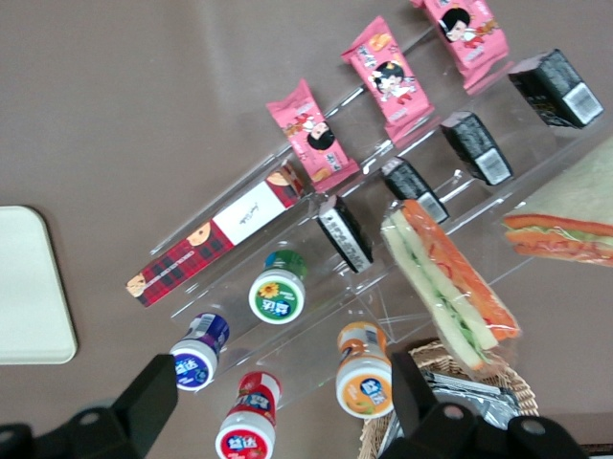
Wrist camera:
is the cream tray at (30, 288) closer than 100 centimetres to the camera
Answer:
yes
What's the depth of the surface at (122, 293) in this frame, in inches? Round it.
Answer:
23 inches
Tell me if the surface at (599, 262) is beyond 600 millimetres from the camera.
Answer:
no
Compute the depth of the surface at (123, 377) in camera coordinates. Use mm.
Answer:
618 millimetres
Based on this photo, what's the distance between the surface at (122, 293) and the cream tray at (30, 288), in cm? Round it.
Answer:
15 centimetres
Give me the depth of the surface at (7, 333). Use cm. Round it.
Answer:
60 centimetres
